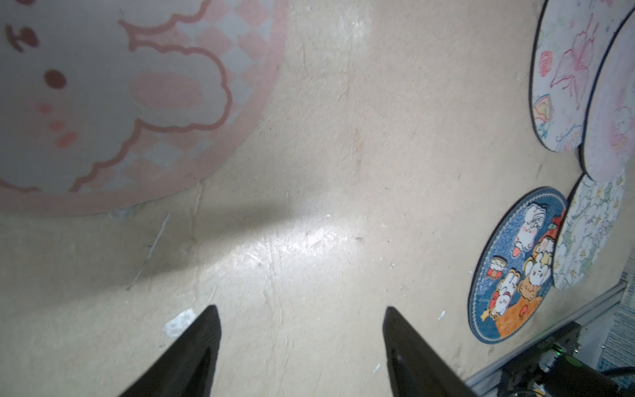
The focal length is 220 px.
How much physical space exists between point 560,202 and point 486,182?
141 millimetres

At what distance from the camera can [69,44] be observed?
0.261 feet

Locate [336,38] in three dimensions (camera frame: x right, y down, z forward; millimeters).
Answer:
(13, -76, 117)

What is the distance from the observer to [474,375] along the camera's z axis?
10.49 inches

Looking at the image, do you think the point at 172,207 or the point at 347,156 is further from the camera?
the point at 347,156

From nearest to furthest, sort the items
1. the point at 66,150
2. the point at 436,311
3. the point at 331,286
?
the point at 66,150 < the point at 331,286 < the point at 436,311

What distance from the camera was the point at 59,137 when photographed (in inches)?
3.30

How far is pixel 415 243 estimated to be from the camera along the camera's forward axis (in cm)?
17.5

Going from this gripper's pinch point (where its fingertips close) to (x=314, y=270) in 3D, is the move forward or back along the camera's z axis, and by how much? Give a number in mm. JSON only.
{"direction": "forward", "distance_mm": 49}

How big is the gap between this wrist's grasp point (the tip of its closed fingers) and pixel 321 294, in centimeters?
5.8

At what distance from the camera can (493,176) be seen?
0.639 feet

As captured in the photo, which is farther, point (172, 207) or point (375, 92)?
point (375, 92)

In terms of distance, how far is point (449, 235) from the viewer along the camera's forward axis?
7.44 inches

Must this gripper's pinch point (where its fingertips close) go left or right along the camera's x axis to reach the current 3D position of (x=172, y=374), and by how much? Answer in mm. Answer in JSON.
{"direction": "left", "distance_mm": 39}

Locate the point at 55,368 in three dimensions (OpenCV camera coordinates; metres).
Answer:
(-0.117, 0.075, 0.102)

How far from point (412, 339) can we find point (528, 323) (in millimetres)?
358

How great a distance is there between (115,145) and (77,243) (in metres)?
0.043

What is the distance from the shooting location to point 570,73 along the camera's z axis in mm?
203

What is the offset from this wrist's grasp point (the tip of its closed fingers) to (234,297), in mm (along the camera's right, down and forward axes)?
(-44, 5, 32)

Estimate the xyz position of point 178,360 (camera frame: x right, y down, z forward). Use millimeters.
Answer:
(-40, 47, 67)

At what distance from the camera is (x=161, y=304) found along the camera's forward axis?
0.113 m

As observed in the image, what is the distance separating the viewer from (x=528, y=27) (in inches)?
6.71

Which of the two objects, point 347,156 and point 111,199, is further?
point 347,156

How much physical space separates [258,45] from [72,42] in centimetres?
6.7

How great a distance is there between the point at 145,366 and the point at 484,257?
0.904 feet

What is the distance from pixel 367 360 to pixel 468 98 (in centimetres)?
20.8

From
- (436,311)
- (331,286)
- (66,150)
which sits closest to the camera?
(66,150)
